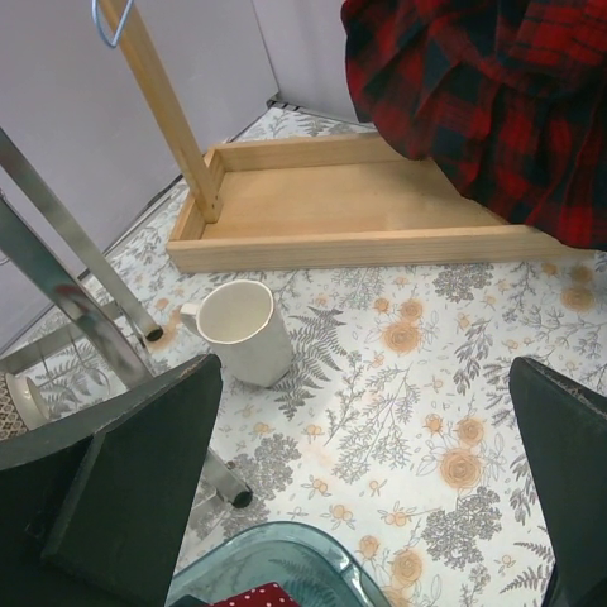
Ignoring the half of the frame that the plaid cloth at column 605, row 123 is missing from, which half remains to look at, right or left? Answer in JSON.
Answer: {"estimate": "right"}
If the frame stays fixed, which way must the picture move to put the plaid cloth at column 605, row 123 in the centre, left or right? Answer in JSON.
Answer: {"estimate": "left"}
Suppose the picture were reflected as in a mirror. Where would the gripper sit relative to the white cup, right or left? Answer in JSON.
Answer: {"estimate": "left"}
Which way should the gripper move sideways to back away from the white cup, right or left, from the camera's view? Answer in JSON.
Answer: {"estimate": "right"}
